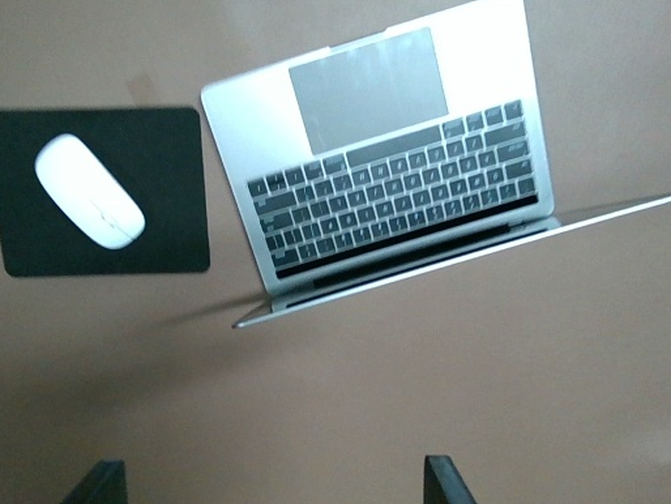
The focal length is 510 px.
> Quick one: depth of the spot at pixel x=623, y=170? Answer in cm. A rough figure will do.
52 cm.
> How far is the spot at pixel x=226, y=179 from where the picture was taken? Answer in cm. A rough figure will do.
49 cm.
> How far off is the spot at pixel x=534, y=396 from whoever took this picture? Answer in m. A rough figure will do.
0.58 m.
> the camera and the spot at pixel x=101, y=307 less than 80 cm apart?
Yes.
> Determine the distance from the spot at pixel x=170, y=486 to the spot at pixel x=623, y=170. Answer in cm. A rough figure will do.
60 cm.
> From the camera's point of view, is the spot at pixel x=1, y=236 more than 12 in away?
Yes.
